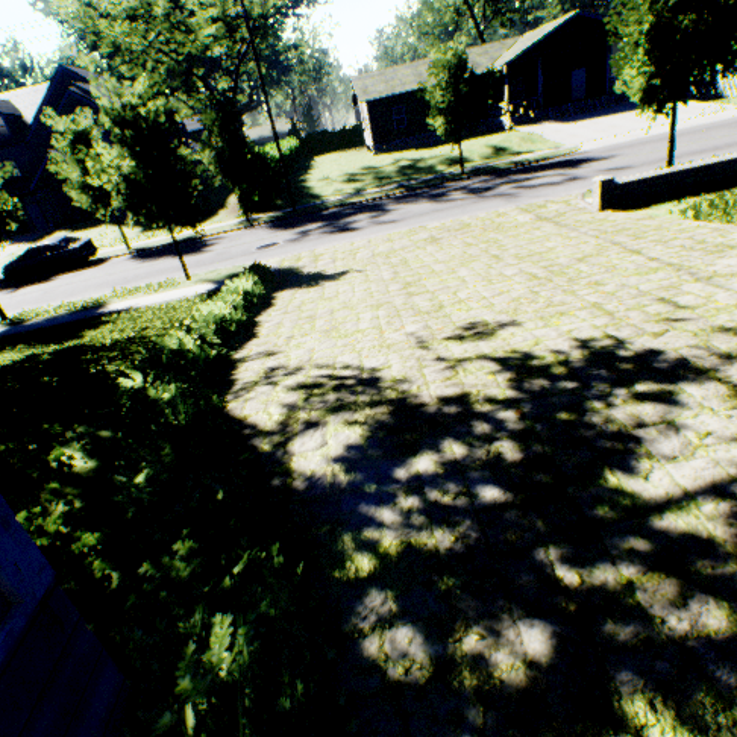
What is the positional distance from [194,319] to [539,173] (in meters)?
19.3

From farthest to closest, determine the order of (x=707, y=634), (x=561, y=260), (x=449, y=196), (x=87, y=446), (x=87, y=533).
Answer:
(x=449, y=196) > (x=561, y=260) > (x=87, y=446) > (x=87, y=533) > (x=707, y=634)

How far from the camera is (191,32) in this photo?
84.0 ft

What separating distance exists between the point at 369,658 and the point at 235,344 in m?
6.91

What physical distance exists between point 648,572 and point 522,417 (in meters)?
1.91

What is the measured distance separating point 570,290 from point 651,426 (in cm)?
411

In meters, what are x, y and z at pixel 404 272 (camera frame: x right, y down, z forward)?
(0.88, -2.41, 12.21)

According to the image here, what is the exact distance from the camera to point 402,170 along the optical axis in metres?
32.0

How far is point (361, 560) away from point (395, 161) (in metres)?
35.2

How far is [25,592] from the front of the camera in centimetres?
187

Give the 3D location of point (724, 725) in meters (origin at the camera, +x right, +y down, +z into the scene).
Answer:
(1.72, 1.73, 2.40)

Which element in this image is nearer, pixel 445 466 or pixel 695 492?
pixel 695 492

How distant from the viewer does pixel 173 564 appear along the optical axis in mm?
2961

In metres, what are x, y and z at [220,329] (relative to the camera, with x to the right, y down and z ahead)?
(-2.83, -0.74, 9.19)

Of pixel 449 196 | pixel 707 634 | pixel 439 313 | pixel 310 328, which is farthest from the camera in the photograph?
pixel 449 196

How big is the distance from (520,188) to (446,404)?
1775cm

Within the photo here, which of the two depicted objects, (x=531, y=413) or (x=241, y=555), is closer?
(x=241, y=555)

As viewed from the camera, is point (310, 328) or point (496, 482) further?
point (310, 328)

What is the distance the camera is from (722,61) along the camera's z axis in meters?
15.1

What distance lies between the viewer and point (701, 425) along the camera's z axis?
14.1ft

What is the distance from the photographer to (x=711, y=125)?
81.9ft

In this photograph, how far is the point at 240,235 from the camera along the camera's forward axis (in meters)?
24.3

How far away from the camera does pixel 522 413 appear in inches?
195
